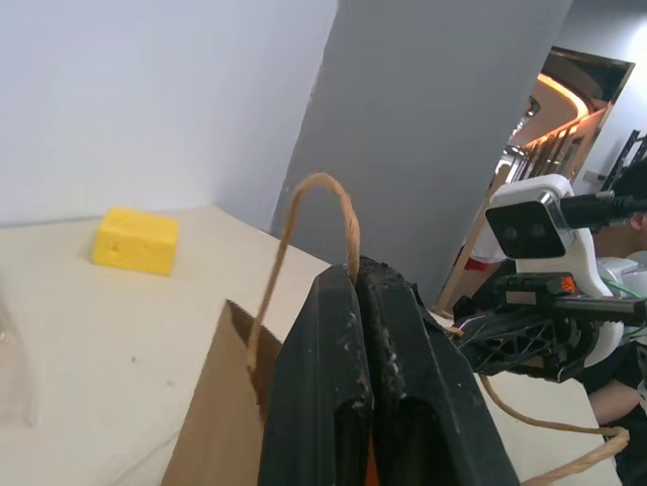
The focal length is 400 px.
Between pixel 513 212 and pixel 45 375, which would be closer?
pixel 513 212

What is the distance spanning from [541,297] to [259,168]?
77.9 centimetres

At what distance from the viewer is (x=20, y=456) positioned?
0.865ft

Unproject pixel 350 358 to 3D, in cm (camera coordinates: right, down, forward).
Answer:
(0.4, 1.7, 6.0)

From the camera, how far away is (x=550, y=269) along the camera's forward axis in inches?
8.86

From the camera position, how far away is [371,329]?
0.069m

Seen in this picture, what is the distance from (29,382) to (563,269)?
39.0cm

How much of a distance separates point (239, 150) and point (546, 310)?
73.3 cm

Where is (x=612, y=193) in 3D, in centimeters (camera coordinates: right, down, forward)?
(14.6, -2.6, 20.0)

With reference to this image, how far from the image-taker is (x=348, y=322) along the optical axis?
6.7 cm

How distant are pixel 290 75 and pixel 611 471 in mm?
838

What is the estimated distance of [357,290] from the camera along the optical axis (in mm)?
82

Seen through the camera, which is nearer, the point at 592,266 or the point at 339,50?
the point at 592,266

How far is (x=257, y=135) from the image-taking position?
866 millimetres

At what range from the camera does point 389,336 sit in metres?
0.065

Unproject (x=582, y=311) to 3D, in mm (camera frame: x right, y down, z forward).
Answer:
(134, 34, 205)

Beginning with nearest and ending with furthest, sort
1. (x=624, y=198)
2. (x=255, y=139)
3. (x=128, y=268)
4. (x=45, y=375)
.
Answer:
(x=624, y=198), (x=45, y=375), (x=128, y=268), (x=255, y=139)

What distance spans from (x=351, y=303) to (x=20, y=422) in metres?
0.327

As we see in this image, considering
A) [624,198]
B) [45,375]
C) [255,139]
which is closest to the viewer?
[624,198]

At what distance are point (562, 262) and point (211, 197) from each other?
72.5 centimetres

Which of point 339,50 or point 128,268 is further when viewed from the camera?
point 339,50

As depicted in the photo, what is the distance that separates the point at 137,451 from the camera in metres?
0.293

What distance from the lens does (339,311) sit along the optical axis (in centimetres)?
7.0
